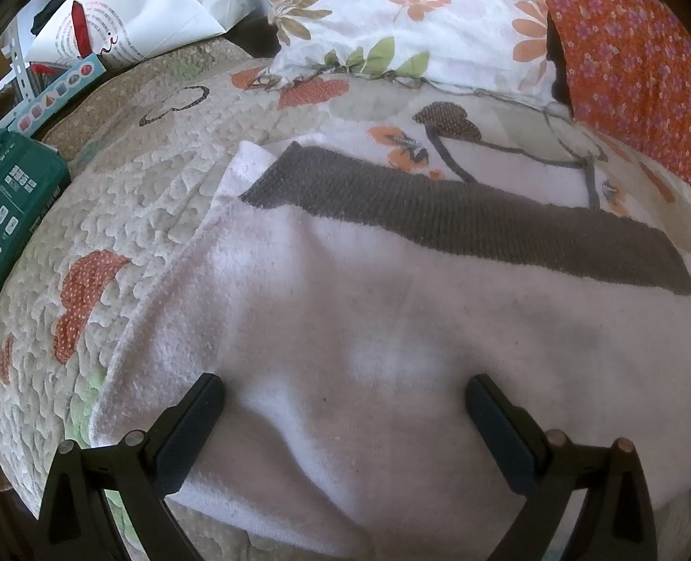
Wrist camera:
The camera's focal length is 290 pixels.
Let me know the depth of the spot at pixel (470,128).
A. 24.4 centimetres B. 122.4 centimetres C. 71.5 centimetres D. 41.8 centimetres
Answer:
A.
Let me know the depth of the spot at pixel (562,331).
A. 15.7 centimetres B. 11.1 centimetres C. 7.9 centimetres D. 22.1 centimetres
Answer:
B.
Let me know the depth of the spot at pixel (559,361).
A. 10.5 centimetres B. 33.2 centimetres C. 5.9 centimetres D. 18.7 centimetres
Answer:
A.
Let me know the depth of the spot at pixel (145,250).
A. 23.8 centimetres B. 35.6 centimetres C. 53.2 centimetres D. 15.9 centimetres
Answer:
D.
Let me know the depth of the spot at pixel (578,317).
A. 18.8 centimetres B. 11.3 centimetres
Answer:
B.
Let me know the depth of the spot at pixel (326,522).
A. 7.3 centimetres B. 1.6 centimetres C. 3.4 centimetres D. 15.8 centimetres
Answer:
A.
